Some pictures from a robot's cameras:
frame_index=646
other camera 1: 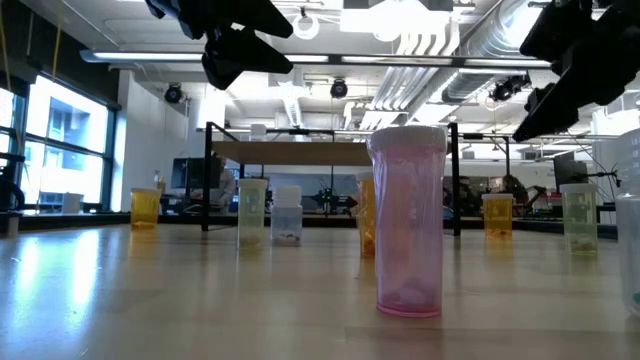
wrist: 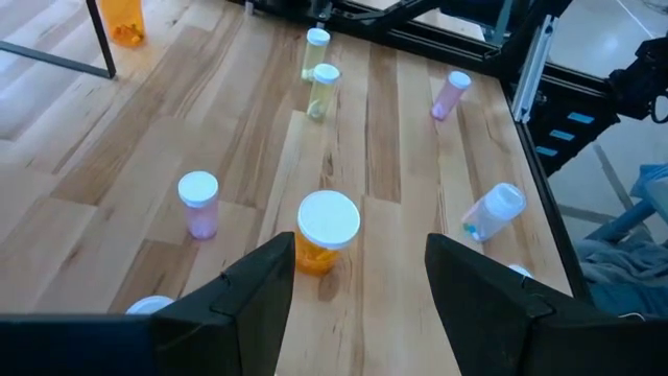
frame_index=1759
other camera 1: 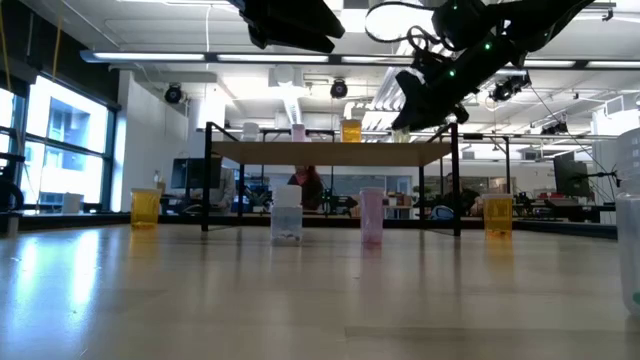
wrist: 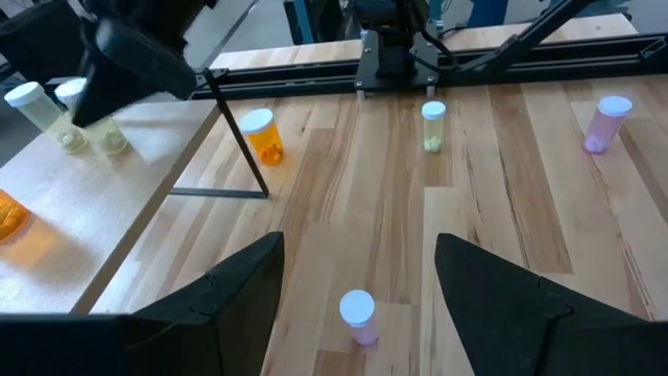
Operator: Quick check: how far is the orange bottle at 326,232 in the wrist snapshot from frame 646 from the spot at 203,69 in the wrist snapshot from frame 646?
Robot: Around 28.0 cm.
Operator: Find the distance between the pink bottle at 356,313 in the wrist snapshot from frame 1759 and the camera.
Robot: Around 25.0 cm.
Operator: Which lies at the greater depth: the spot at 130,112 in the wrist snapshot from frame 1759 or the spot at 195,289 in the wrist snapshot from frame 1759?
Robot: The spot at 130,112 in the wrist snapshot from frame 1759.
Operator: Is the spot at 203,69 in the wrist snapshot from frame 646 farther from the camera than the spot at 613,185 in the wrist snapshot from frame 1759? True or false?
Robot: True.
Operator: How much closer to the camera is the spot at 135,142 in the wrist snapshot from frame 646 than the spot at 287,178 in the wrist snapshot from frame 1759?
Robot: 12.9 cm.
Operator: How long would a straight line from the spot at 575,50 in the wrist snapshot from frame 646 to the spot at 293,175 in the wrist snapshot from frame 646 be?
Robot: Around 300.2 cm.
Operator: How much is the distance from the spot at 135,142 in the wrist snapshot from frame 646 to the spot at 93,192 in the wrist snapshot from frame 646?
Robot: Around 6.1 cm.
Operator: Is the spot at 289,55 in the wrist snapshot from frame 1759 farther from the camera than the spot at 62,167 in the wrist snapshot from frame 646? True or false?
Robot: True.
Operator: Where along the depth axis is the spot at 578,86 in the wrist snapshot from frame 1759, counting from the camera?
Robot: Around 45.4 cm.
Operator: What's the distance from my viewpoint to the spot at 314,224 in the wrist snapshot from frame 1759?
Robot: Around 38.6 cm.
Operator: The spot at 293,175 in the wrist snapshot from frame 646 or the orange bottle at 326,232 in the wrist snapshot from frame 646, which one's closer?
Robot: The orange bottle at 326,232 in the wrist snapshot from frame 646.
